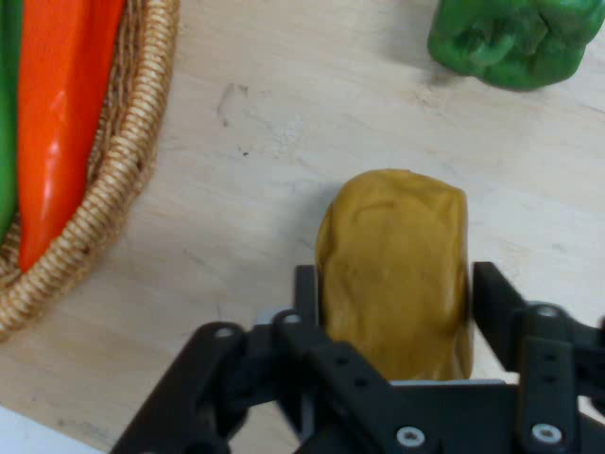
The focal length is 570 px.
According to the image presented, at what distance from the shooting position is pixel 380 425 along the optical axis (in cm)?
9.4

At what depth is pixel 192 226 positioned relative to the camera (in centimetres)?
24.9

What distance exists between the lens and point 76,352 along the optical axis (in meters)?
0.24

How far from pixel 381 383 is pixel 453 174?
0.549 ft

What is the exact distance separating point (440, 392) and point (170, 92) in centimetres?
20.0

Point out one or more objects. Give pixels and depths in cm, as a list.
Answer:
- wicker basket [123,152]: 18.7 cm
- orange carrot [56,113]: 22.2 cm
- wooden cutting board [284,142]: 26.0 cm
- green bell pepper [509,37]: 24.2 cm
- brown-yellow potato [395,265]: 18.2 cm

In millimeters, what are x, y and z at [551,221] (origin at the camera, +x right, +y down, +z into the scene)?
(108, -2, 251)

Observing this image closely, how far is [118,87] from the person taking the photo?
24.8 centimetres

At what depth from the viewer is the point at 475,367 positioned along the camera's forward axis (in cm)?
24.0

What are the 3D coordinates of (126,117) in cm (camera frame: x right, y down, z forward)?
(-5.8, -3.6, 19.0)

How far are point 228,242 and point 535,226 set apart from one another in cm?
13.3

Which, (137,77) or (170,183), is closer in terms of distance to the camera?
(137,77)

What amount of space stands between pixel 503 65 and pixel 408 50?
0.144 feet

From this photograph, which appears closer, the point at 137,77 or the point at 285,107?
the point at 137,77

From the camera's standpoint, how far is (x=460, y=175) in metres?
0.26

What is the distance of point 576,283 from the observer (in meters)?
0.24

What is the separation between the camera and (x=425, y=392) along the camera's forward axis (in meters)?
0.12
